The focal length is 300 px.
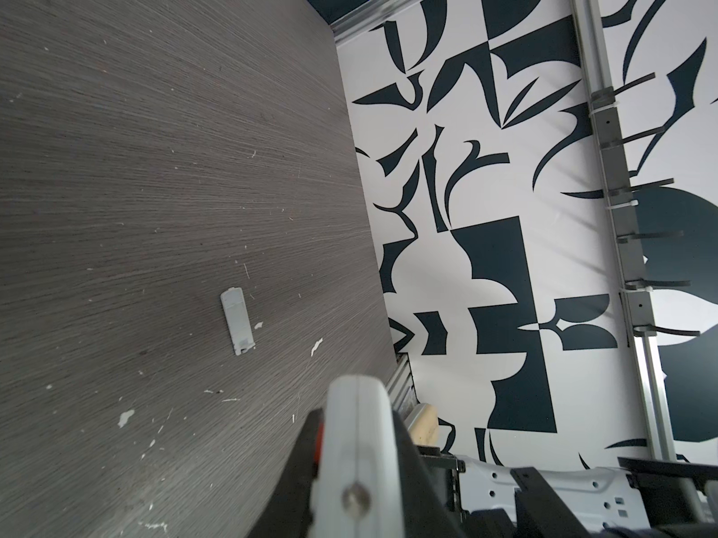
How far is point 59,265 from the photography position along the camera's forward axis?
18.4cm

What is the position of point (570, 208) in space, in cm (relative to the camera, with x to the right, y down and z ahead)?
(39.4, -10.7, 56.9)

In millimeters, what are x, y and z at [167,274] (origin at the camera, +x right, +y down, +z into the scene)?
(-158, 4, 244)

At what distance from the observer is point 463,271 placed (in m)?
0.663

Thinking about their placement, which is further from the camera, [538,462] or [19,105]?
[538,462]

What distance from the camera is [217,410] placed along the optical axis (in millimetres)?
271

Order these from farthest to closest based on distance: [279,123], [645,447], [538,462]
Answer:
[538,462], [645,447], [279,123]

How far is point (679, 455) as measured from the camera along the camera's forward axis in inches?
22.28

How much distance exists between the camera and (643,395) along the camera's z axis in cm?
55.3

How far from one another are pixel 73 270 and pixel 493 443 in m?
0.790

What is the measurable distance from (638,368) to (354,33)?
840mm

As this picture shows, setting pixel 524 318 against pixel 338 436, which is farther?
pixel 524 318

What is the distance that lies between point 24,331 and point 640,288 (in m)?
0.753

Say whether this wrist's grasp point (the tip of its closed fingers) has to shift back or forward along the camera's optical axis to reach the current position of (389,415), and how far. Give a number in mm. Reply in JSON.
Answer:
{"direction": "back", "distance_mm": 19}

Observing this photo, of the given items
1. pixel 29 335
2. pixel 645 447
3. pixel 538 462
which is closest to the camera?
pixel 29 335

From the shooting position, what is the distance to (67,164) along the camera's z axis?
0.193 metres

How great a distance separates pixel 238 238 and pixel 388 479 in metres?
0.296

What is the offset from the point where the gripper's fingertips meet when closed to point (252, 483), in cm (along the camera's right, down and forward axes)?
(-9.9, 14.5, 19.9)

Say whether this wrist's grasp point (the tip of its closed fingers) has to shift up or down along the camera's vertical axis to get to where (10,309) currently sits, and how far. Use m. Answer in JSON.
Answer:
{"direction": "up", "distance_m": 0.026}

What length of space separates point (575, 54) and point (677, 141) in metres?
0.214

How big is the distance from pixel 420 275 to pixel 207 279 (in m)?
0.509

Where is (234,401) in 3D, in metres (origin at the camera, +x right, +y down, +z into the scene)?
(-0.118, 0.118, 0.288)

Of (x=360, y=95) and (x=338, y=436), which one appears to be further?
(x=360, y=95)

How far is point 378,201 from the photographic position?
71.3 cm

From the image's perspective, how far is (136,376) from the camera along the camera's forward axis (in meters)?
0.216

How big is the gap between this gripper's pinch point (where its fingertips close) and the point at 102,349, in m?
0.198

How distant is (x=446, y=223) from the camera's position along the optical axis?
0.660m
